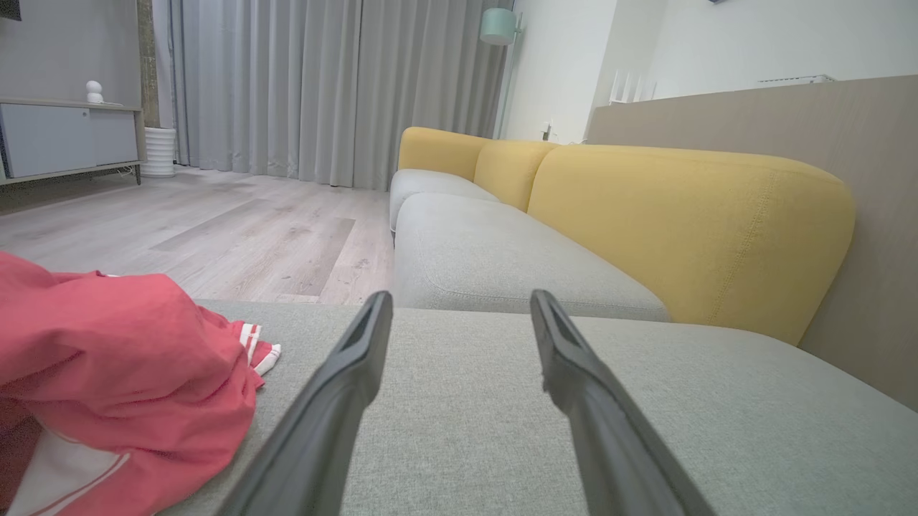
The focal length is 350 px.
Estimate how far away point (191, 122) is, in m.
3.04
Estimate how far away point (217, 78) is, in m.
2.98
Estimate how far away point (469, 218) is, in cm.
108.5
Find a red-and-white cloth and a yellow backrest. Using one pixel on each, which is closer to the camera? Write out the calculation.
Red-and-white cloth: pixel (132, 371), depth ≈ 15.2 cm
Yellow backrest: pixel (721, 226), depth ≈ 70.7 cm
Comparison: 15.2 < 70.7
Answer: red-and-white cloth
